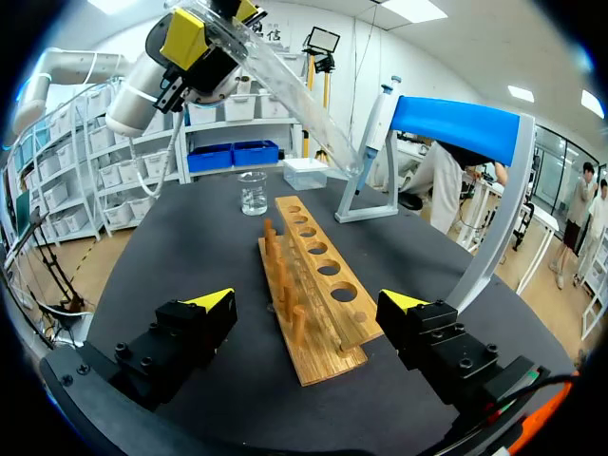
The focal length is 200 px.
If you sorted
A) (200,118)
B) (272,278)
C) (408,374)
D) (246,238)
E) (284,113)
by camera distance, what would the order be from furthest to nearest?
1. (284,113)
2. (200,118)
3. (246,238)
4. (272,278)
5. (408,374)

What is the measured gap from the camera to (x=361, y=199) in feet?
1.753

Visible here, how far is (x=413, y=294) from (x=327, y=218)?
0.245 metres

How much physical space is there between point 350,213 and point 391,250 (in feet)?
0.426

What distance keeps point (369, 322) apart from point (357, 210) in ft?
1.107

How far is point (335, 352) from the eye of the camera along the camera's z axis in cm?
16.5

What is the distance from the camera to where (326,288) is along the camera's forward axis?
0.503 feet

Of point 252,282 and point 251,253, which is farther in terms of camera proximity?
point 251,253

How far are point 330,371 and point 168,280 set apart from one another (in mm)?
257

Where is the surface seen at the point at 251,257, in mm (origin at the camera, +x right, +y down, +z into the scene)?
(-91, 58, 310)

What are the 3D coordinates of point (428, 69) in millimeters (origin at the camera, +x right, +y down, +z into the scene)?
(2145, -2696, 2285)

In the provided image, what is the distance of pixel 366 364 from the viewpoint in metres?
0.162

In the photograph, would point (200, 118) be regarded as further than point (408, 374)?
Yes

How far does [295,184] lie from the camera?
56.6 cm

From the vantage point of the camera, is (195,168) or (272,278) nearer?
(272,278)

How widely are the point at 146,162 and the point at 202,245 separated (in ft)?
5.776

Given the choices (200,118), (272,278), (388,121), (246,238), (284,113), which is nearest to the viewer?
(272,278)

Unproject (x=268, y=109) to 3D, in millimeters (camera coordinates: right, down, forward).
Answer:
(-354, -998, 1567)

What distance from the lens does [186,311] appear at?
0.214 ft

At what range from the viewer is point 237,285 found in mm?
256

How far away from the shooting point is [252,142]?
2.087 m

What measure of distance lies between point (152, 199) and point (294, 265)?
80.75 inches

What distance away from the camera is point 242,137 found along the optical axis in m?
2.086
